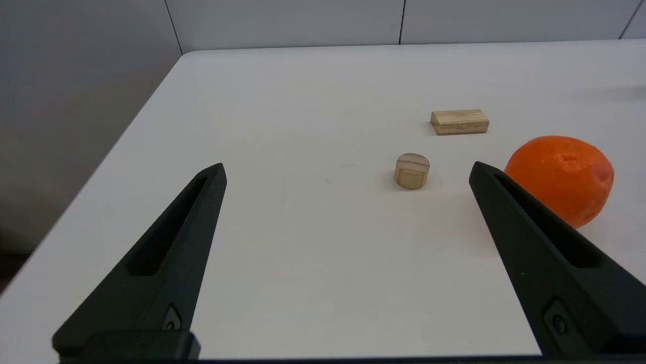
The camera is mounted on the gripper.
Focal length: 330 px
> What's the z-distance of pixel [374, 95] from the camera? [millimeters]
456 mm, roughly.
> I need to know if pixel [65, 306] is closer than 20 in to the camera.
Yes
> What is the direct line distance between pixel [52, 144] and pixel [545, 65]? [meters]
The distance is about 0.988 m.
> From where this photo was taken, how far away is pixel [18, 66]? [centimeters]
About 60.0 cm from the camera.
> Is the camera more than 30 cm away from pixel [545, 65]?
Yes
